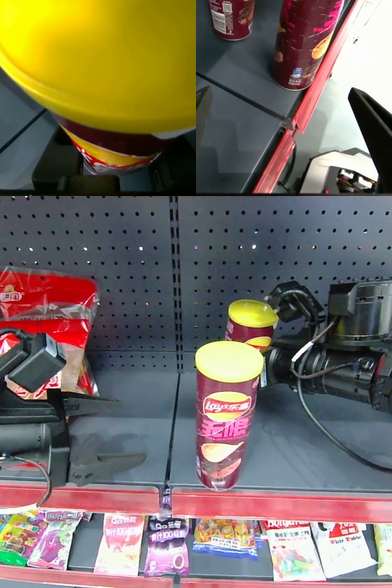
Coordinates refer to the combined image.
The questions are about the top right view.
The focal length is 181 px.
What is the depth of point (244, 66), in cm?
28.5
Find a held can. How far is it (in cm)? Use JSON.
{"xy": [230, 19], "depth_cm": 25.5}
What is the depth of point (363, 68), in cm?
150.8
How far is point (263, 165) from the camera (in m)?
0.22
